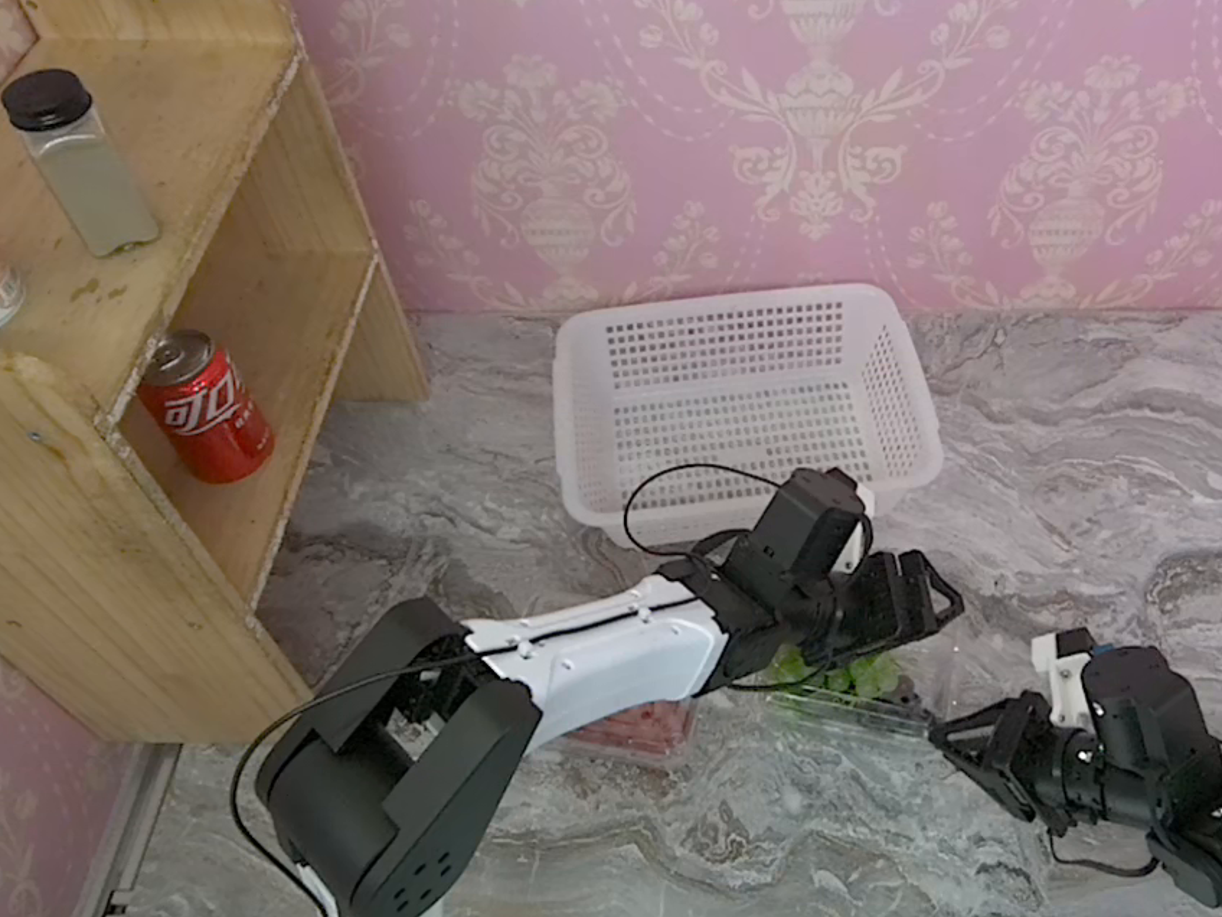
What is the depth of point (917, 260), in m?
1.202
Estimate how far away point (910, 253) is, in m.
1.191
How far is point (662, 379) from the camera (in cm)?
113.9
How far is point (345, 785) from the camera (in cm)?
48.9
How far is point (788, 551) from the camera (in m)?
0.708
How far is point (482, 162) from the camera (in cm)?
110.5
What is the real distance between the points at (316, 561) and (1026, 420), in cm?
73.4
